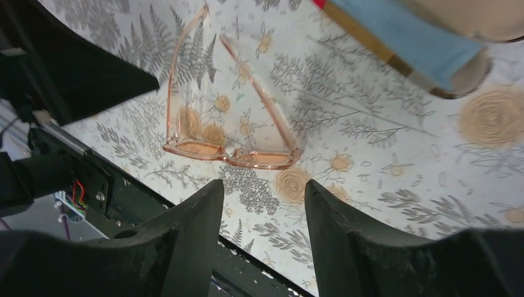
0.04 m forward along the gripper axis — would that still leave it short of the blue cloth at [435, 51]?
Answer: yes
On which side, left or right, of the fingers is the blue cloth?
Answer: To reach the blue cloth, the hand has to go right.
